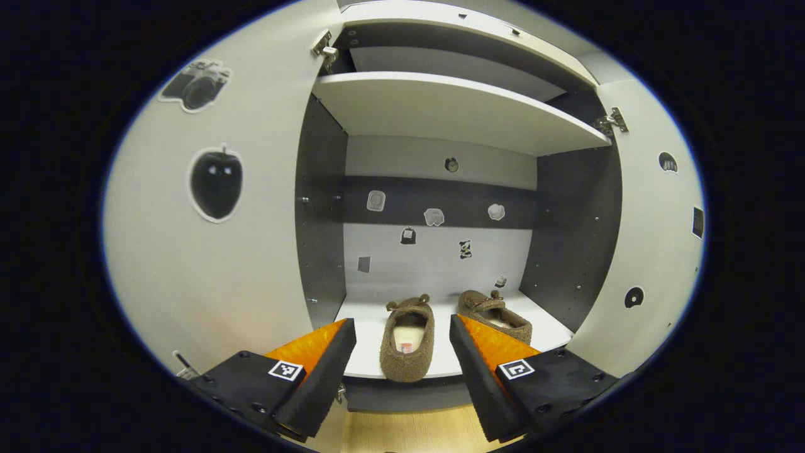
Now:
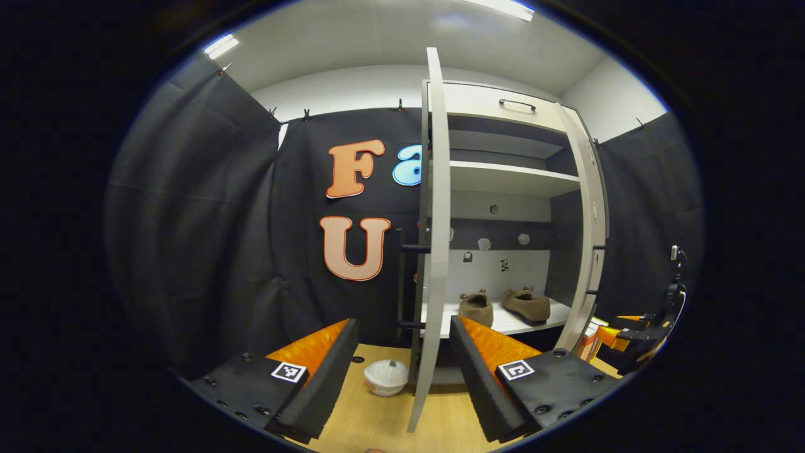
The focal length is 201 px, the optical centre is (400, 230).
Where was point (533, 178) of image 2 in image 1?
[521, 113]
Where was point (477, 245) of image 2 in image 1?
[422, 219]
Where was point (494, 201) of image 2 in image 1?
[453, 153]
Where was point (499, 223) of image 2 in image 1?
[460, 186]
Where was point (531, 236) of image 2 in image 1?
[507, 209]
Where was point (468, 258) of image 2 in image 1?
[408, 238]
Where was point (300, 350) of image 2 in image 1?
on the gripper
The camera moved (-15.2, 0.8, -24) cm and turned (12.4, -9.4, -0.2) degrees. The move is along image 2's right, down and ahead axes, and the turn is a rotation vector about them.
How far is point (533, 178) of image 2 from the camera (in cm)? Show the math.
Same point in image 1: (521, 113)
Lens distortion: too large to triangulate
Depth by eye ≈ 47.3 cm
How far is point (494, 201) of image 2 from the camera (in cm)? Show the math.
Same point in image 1: (453, 153)
Lens distortion: too large to triangulate
Depth by eye ≈ 68.5 cm
